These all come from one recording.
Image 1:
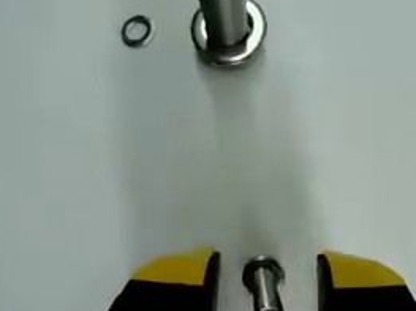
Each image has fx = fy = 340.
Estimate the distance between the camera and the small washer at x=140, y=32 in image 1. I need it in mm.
174 mm.
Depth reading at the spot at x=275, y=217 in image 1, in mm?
156 mm.
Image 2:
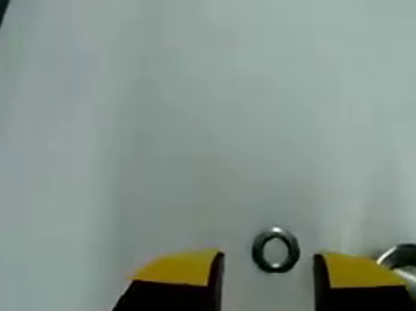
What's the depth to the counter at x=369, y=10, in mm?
147 mm.
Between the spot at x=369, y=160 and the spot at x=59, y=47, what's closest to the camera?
The spot at x=369, y=160.
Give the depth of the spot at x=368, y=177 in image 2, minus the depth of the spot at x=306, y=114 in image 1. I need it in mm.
-25 mm.
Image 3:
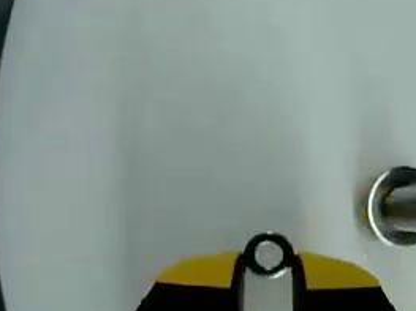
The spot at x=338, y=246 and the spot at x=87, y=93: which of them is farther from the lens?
The spot at x=87, y=93.
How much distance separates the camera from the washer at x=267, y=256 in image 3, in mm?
147 mm.
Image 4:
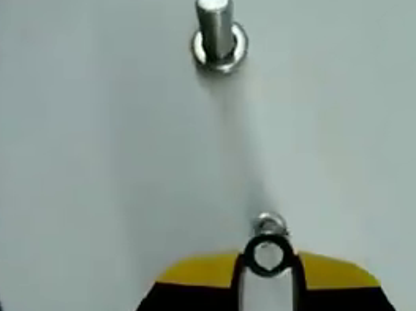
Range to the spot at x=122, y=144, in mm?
216 mm.
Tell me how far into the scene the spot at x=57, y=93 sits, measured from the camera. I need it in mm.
228 mm.
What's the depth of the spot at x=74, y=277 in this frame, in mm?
204 mm.
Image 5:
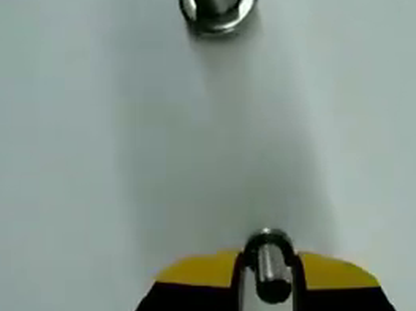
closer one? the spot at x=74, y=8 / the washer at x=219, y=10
The washer at x=219, y=10.
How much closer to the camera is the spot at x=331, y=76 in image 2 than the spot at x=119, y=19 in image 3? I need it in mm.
37 mm.
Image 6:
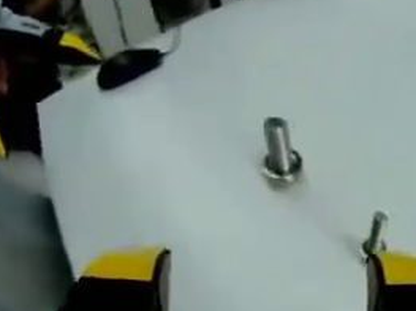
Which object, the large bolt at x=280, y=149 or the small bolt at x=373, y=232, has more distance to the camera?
The large bolt.
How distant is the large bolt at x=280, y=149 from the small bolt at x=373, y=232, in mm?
105 mm.
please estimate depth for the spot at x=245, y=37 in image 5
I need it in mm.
151 mm.
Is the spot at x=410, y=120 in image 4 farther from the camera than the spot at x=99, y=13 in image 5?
Yes.
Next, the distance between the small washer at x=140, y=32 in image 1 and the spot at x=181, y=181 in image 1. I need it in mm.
84 mm.
